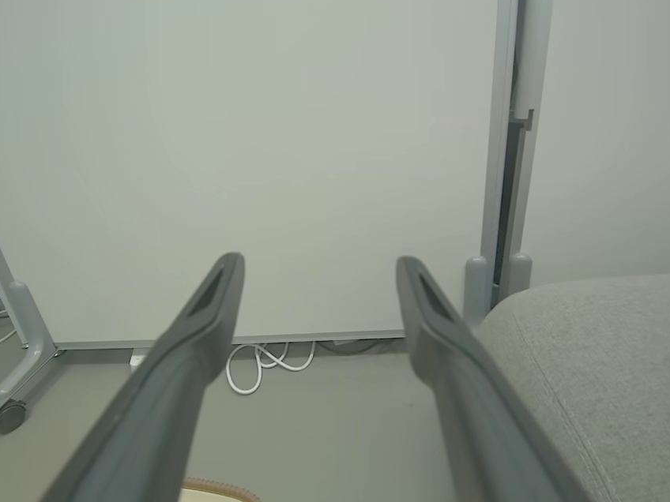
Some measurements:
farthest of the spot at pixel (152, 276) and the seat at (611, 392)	the spot at pixel (152, 276)
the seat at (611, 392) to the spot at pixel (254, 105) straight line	59.8 centimetres
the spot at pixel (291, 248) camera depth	74.5 centimetres
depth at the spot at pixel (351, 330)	82.5 centimetres
